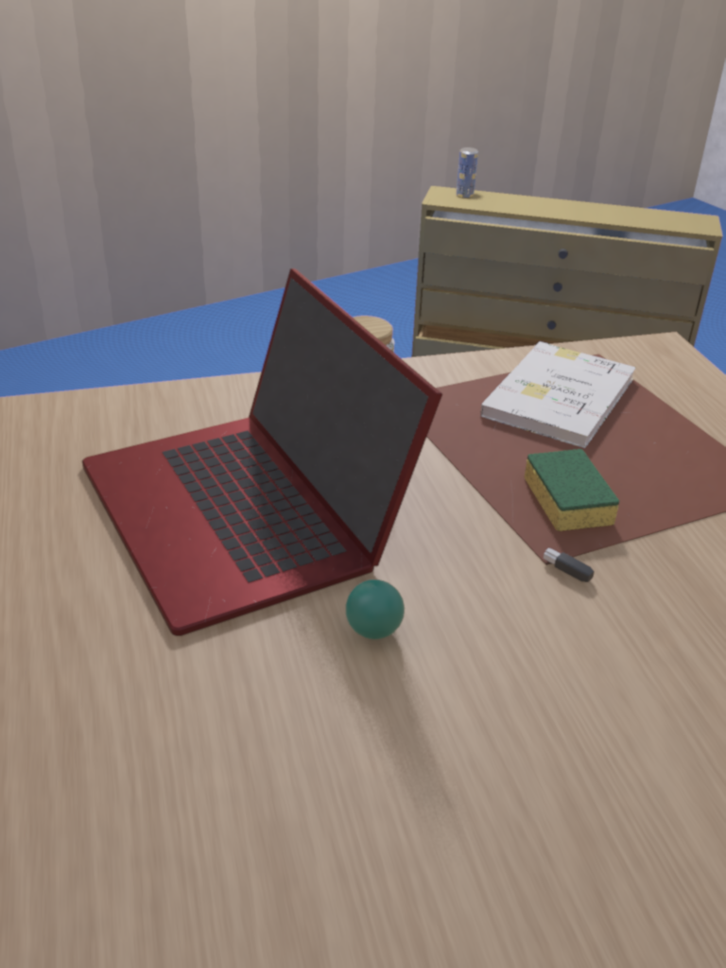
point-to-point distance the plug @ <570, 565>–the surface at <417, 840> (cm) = 36.2
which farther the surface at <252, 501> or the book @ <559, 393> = book @ <559, 393>
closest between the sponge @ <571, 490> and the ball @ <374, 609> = ball
